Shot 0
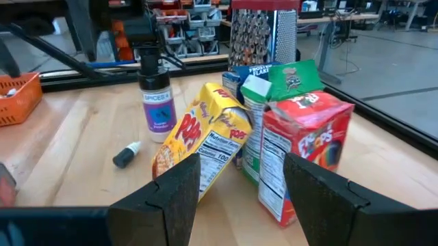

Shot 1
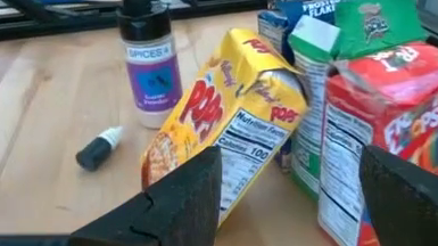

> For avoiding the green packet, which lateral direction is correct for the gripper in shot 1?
left
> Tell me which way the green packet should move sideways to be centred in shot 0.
left
